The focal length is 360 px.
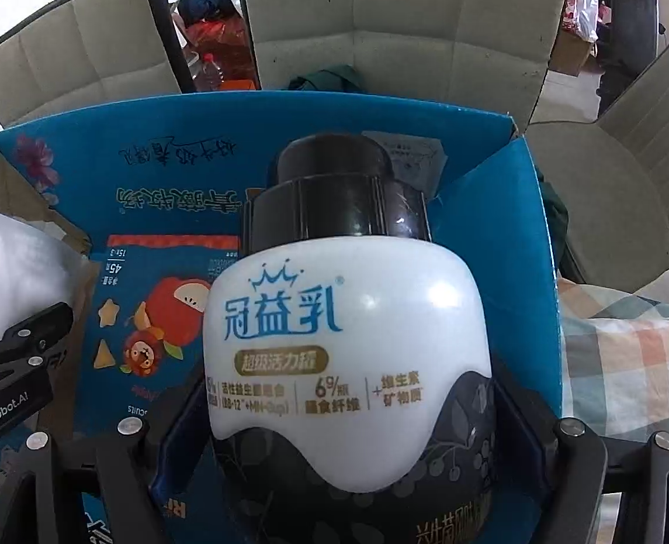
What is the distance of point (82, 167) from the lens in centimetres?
17.2

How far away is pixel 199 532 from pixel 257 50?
0.47 m

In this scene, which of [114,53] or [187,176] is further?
[114,53]

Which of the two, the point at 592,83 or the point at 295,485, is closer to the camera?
the point at 295,485

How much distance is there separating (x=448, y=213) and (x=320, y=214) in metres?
0.09

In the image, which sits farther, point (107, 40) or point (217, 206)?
point (107, 40)

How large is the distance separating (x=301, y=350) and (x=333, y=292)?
0.01m

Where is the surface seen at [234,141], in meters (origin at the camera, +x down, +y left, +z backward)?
(-0.059, 0.046, -0.153)

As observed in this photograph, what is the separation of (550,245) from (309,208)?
81mm

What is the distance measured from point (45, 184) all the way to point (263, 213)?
21.1 centimetres

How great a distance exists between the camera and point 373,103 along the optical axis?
0.427 feet

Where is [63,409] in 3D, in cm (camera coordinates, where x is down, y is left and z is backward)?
(7.7, 14.8, -14.4)

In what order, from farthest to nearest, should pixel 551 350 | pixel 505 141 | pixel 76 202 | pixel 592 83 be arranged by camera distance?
pixel 592 83, pixel 76 202, pixel 505 141, pixel 551 350

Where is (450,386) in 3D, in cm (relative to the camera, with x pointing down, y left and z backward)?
(2.6, -2.6, -7.4)

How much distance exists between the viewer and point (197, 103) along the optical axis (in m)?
0.14

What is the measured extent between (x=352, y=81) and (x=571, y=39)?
1.49 meters

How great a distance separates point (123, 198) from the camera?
18.7 cm

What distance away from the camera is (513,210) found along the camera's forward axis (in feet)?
0.40

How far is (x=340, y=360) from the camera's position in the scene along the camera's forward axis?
0.233 ft

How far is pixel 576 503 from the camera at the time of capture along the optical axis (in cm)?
4.6

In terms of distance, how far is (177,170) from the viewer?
16.9cm

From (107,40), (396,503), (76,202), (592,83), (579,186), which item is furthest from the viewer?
(592,83)

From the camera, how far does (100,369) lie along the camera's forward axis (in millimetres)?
154
